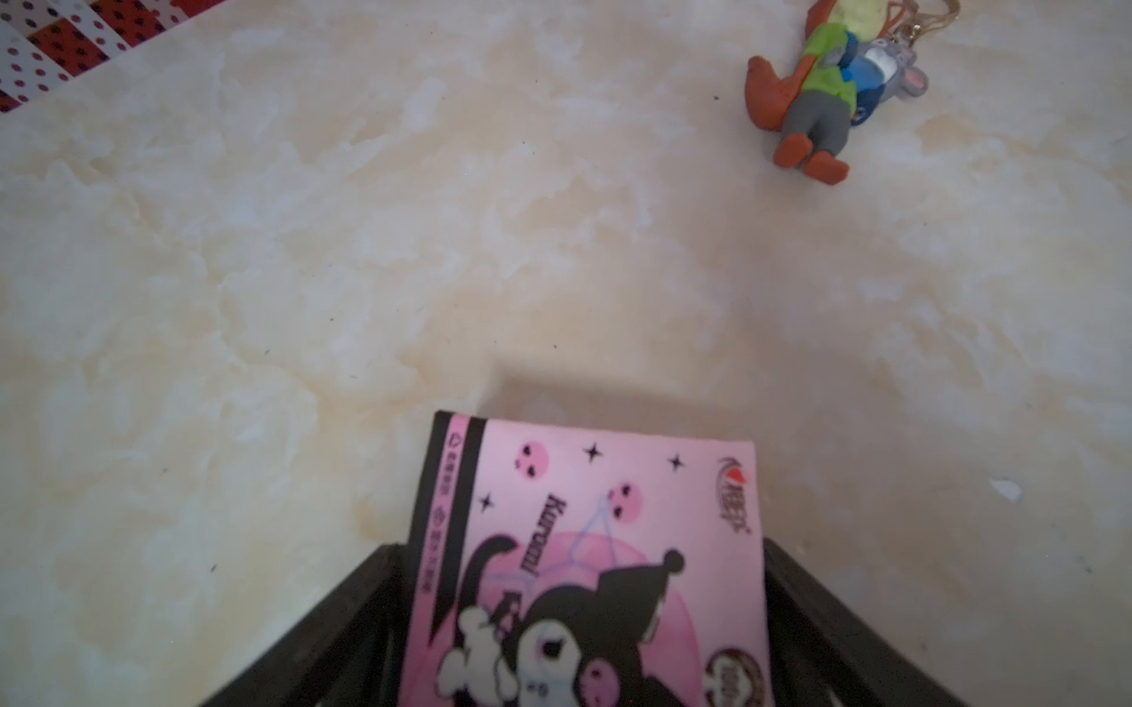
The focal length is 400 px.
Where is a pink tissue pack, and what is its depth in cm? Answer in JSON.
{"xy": [583, 568], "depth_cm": 7.2}
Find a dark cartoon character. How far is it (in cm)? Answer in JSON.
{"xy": [568, 654], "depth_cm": 6.8}
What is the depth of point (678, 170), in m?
0.139
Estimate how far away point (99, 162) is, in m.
0.153
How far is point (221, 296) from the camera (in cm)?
13.2
